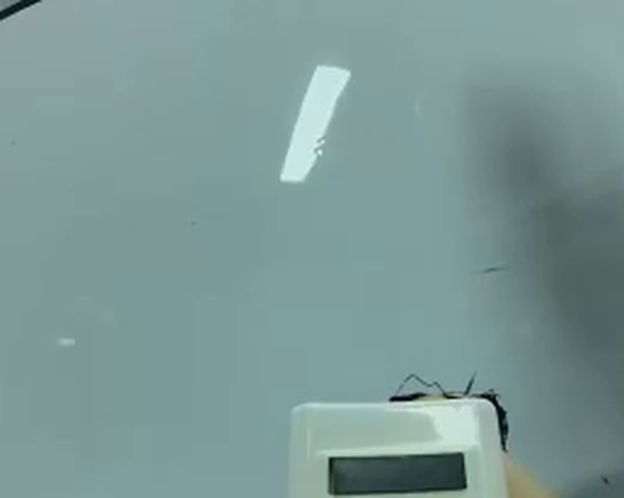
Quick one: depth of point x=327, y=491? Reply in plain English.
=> Approximately 6.6 cm.
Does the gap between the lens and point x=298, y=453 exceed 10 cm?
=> no
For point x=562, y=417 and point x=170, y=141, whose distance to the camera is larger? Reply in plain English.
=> Point x=170, y=141 is further away.
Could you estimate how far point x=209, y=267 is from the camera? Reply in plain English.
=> It's about 29.1 cm away.
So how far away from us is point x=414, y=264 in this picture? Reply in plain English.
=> Close to 27.7 cm.
